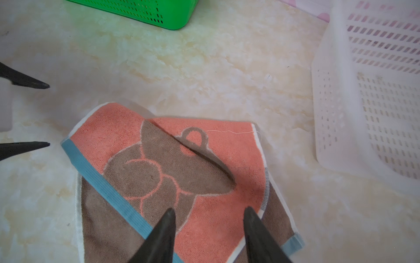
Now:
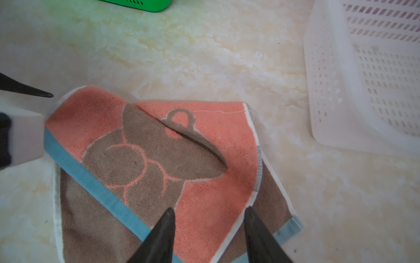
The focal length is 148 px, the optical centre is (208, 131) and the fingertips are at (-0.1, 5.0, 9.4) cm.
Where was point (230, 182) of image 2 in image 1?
[238, 198]
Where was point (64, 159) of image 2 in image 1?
[88, 171]
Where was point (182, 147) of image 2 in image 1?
[195, 164]
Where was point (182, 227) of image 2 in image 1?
[193, 239]
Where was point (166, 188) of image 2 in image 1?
[179, 201]
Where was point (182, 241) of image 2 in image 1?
[193, 252]
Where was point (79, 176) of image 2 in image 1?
[100, 187]
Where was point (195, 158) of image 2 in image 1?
[207, 175]
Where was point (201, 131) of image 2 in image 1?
[214, 151]
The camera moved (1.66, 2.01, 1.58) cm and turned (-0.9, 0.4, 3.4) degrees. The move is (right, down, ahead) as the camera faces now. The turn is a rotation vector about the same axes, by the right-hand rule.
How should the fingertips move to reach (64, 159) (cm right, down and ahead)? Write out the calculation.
Match in image 1: (88, 171)
Lens distortion: small
Corrected for the turn = (88, 171) rotated by (0.9, -0.4, -3.4) degrees = (89, 176)
Parallax in x = 89 − 64 = 25 px
Pixels from centre = 89 − 208 = -119 px
Depth = (focal length × move right − pixels from centre × move ahead) ÷ parallax = (148 × 1.66 − (-119) × 1.58) ÷ 25 = (245.68 − (-188.02)) ÷ 25 = 433.7 ÷ 25 = 17.3 cm
Right of the camera ≈ -17.0 cm
Down from the camera ≈ 3.1 cm
Offset = (right, down, depth) − fingertips = (-17.0, 3.1, 17.3) − (-0.1, 5.0, 9.4) = (-16.9, -1.9, 7.9) cm
Would closing now pinch that exact spot? no
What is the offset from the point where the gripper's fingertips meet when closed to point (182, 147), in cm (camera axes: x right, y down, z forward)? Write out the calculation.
Match in image 1: (195, 164)
Lens distortion: small
Corrected for the turn = (195, 164) rotated by (0.9, -0.4, -3.4) degrees = (196, 162)
Parallax in y = 162 − 147 = 15 px
Pixels from centre = 162 − 131 = 31 px
Depth = (focal length × move down − pixels from centre × move ahead) ÷ parallax = (148 × 2.01 − 31 × 1.58) ÷ 15 = (297.48 − 48.98) ÷ 15 = 248.5 ÷ 15 = 16.6 cm
Right of the camera = (x − centre x) × depth ÷ focal length = (182 − 208) × 16.6 ÷ 148 = -2.9 cm
Down from the camera = (y − centre y) × depth ÷ focal length = (147 − 131) × 16.6 ÷ 148 = 1.8 cm
Offset = (right, down, depth) − fingertips = (-2.9, 1.8, 16.6) − (-0.1, 5.0, 9.4) = (-2.8, -3.2, 7.2) cm
Would closing now pinch that exact spot? no
